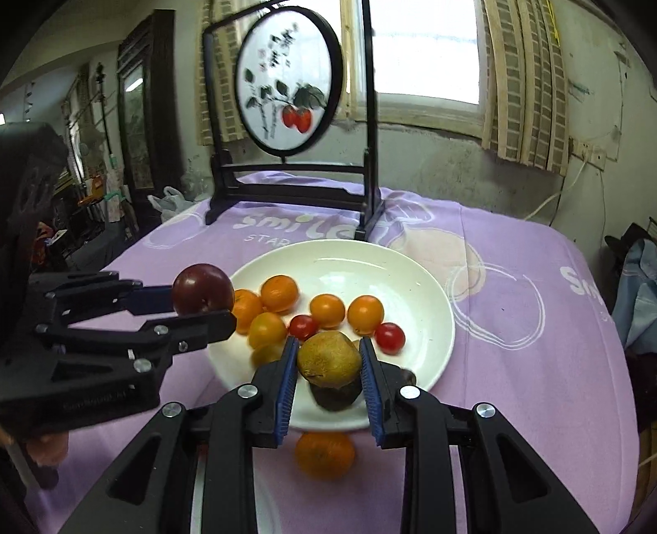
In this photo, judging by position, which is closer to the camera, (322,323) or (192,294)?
(192,294)

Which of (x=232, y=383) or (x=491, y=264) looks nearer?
(x=232, y=383)

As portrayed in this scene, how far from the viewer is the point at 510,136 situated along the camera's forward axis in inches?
21.45

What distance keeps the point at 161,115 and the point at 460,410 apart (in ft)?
5.72

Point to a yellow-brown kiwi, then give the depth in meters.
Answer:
(329, 360), 0.101 meters

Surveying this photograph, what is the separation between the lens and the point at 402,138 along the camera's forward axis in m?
0.90

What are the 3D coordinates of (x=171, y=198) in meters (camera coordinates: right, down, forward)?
(-0.764, -0.345, 1.053)

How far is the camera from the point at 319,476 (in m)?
0.14

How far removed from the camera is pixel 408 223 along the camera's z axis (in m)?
0.43

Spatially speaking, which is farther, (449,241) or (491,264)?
(449,241)

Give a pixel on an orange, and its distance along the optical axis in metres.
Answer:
(324,453), 0.142 metres

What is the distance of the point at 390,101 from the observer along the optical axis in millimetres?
859

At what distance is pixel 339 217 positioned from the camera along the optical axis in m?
0.47

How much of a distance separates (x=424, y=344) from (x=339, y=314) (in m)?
0.09

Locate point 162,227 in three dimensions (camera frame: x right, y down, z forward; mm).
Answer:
(-379, -94, 494)

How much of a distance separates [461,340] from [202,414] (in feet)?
0.82

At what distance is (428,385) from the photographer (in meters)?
0.17

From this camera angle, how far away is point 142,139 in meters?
1.14

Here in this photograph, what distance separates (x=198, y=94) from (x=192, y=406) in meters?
1.26
